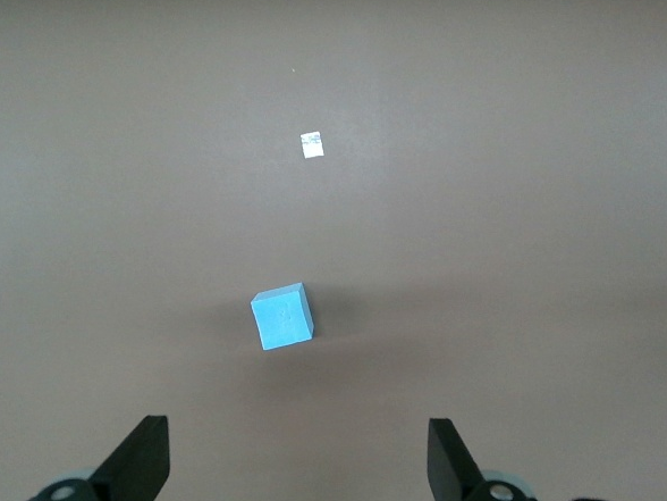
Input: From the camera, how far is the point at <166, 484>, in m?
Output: I'd estimate 0.615 m.
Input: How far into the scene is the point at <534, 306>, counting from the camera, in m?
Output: The camera is 0.586 m from the point at <534, 306>.
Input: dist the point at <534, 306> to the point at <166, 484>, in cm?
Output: Roughly 57.2 cm.
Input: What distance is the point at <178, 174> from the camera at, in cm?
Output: About 56.3 cm.
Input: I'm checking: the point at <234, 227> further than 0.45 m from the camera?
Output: yes
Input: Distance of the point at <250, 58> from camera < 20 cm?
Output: no
